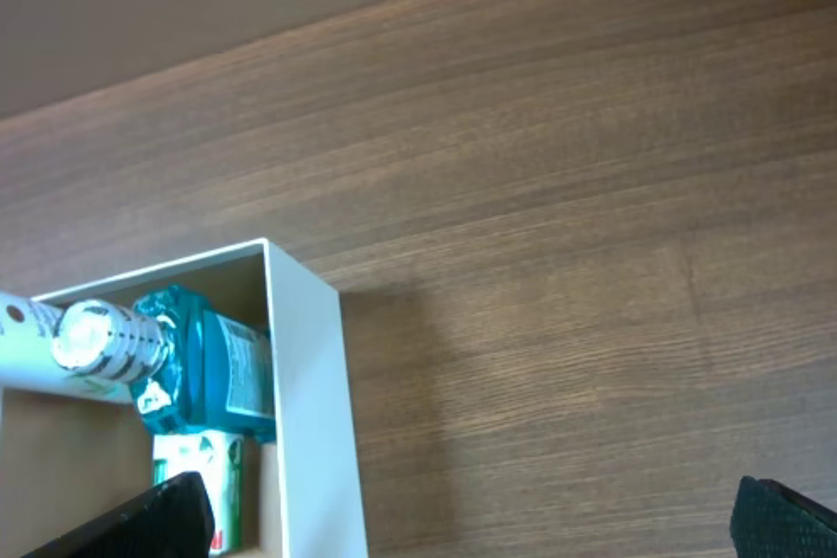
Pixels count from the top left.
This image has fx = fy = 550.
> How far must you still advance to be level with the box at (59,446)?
20.7cm
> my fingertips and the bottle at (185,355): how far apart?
22.3cm
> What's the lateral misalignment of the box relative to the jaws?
Left by 27.9cm
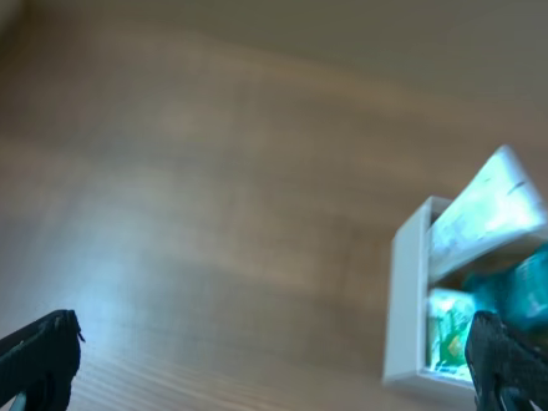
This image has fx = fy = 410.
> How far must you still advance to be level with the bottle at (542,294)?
25.6cm
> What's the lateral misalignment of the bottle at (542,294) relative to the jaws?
Right by 27.8cm
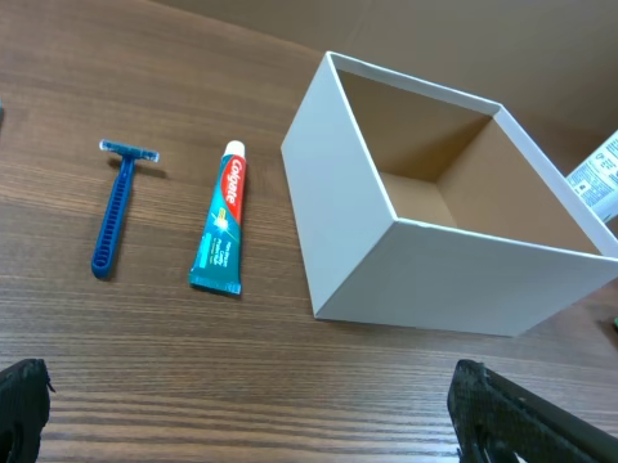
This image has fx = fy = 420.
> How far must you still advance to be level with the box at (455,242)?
13.4cm
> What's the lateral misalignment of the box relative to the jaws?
Right by 11.3cm
